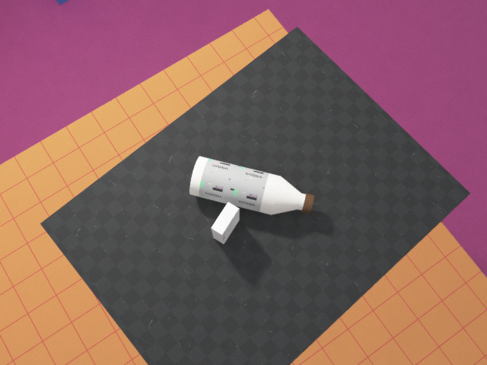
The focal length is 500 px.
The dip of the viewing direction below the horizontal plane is 73 degrees.
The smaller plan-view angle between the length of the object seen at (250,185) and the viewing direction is 77 degrees.
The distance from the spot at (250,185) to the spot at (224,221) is 71 mm.
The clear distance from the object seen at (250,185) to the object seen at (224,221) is 8 mm.
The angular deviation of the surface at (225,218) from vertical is 90 degrees.
